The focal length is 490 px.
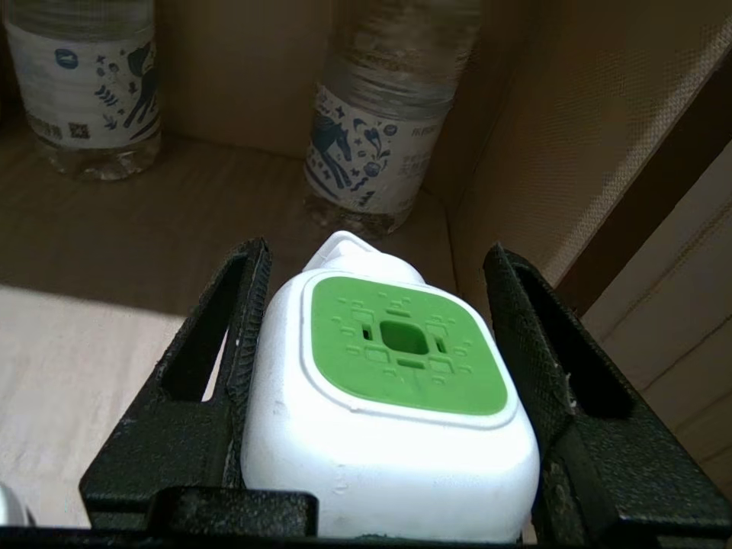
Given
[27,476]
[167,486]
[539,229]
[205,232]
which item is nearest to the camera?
[167,486]

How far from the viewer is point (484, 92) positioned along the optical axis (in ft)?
0.929

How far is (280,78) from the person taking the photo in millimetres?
287

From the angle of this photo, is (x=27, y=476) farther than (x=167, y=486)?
Yes

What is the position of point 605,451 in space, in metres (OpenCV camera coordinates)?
(0.034, 0.025, 0.071)

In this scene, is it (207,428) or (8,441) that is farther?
(8,441)

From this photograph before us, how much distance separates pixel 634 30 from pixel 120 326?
0.758 feet

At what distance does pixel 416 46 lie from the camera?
20.7 cm

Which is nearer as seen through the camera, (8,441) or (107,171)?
(8,441)

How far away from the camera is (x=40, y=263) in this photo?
0.228 metres

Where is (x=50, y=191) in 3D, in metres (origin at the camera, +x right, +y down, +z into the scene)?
(-0.177, -0.047, 0.263)

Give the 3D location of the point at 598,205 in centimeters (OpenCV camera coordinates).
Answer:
(7.9, -2.4, 17.3)

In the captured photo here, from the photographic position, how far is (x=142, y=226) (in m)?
0.258

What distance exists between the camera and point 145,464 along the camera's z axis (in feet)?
0.202

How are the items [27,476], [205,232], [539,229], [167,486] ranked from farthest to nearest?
[205,232], [539,229], [27,476], [167,486]

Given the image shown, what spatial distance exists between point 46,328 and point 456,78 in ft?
0.699

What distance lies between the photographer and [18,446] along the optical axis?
166 mm

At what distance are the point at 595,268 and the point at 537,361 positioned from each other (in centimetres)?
10.6

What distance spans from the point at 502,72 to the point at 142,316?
227 mm

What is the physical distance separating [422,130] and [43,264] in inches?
7.64

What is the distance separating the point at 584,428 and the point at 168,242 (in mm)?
230

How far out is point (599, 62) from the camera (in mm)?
190

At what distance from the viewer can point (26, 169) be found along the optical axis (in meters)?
0.270
